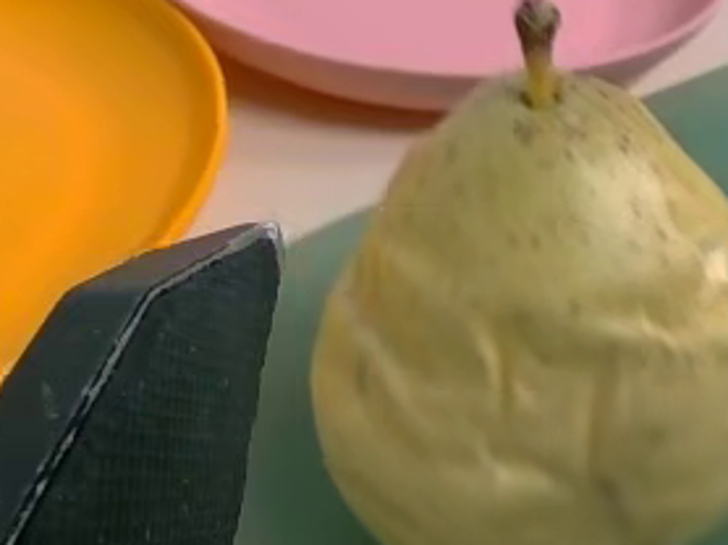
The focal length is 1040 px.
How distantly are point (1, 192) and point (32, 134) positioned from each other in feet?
0.073

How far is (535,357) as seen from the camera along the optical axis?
0.128 meters

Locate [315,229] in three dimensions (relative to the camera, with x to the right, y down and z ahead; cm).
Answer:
(-1.1, -1.0, 24.5)

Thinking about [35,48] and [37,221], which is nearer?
[37,221]

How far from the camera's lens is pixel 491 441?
0.437ft

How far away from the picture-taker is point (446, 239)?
13.4cm

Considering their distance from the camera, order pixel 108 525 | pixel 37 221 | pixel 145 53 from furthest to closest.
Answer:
pixel 145 53
pixel 37 221
pixel 108 525

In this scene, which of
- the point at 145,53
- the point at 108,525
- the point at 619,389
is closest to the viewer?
the point at 108,525

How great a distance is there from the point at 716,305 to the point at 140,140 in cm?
16.9

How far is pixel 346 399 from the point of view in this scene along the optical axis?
0.493ft

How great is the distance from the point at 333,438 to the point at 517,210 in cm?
4.6

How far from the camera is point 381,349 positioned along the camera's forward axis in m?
0.144

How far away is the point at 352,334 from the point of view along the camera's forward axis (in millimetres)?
150

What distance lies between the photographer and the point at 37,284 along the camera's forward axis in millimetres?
228

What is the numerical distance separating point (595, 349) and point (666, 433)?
0.053 feet

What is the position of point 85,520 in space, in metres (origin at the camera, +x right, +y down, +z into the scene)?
(-0.017, 0.015, 0.068)

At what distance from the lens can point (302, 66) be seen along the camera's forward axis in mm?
266

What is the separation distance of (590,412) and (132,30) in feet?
0.660

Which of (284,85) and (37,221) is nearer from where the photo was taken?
(37,221)

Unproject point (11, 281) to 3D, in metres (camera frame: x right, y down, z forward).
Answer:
(-0.071, 0.001, 0.229)

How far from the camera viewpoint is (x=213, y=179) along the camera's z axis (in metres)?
0.237

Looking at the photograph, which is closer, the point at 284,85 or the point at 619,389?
the point at 619,389

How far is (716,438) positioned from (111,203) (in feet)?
0.511
